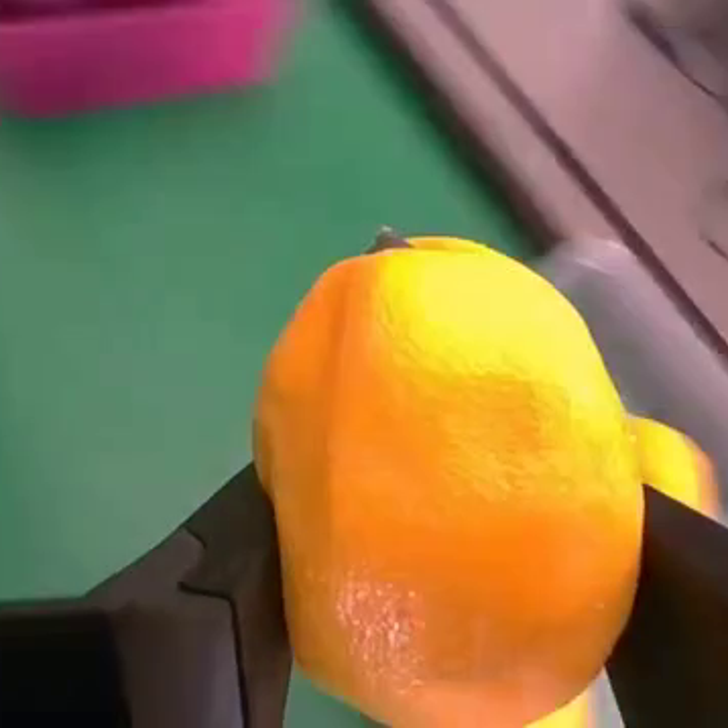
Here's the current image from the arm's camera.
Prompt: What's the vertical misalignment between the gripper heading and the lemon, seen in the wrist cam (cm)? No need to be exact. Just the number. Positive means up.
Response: 2

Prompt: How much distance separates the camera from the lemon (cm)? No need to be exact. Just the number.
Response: 7

